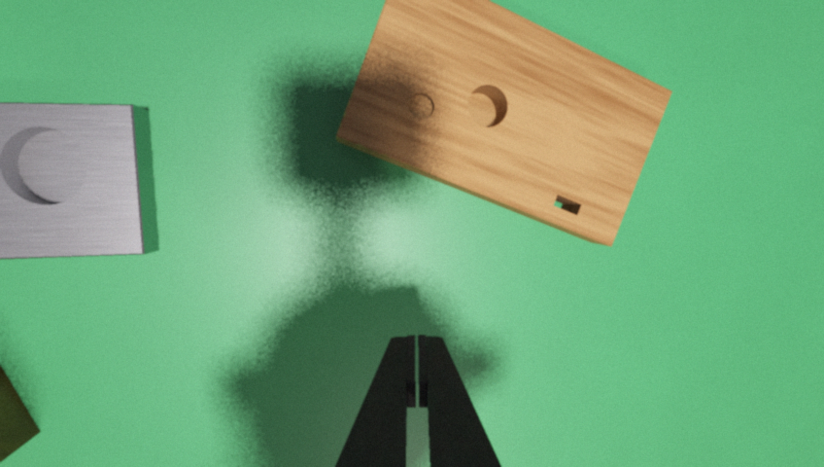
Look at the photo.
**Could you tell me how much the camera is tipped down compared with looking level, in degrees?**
Approx. 80 degrees.

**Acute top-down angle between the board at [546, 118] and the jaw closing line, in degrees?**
Approx. 21 degrees.

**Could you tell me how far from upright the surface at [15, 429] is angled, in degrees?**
Approx. 0 degrees.

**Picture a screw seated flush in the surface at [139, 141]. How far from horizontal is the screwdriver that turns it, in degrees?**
Approx. 2 degrees.

